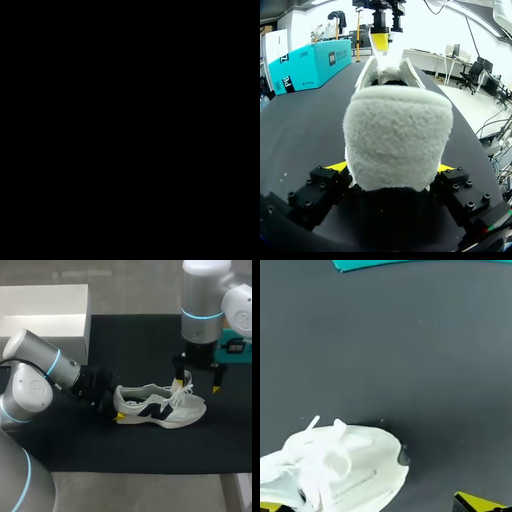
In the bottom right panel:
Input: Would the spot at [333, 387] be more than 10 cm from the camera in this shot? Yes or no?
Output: Yes.
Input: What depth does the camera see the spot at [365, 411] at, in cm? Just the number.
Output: 22.4
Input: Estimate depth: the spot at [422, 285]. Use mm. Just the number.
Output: 256
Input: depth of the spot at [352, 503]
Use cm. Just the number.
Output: 15.5
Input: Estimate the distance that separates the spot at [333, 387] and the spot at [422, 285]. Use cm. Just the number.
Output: 17.4
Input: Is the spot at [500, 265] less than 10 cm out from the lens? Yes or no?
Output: No.
